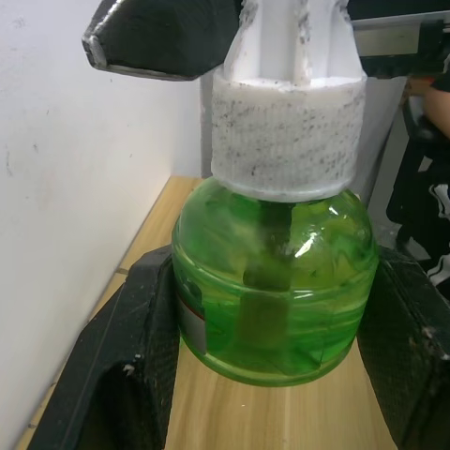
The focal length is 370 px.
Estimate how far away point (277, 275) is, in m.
0.064
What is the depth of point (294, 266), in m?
0.064
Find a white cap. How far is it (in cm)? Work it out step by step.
Pixel: (288, 91)
Edges: (213, 99), (364, 101)
Size in the image = √((364 − 213)² + (101 − 99)²) = 151 px
Real size ≈ 2.4 cm
Depth = focal length × real size ÷ size in the image = 370 × 2.4 ÷ 151 = 5.9 cm
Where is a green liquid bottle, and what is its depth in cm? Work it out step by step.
Pixel: (274, 277)
Edges: (175, 276), (368, 294)
Size in the image = √((368 − 175)² + (294 − 276)²) = 194 px
Real size ≈ 3.7 cm
Depth = focal length × real size ÷ size in the image = 370 × 3.7 ÷ 194 = 7.1 cm
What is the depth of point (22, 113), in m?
0.294
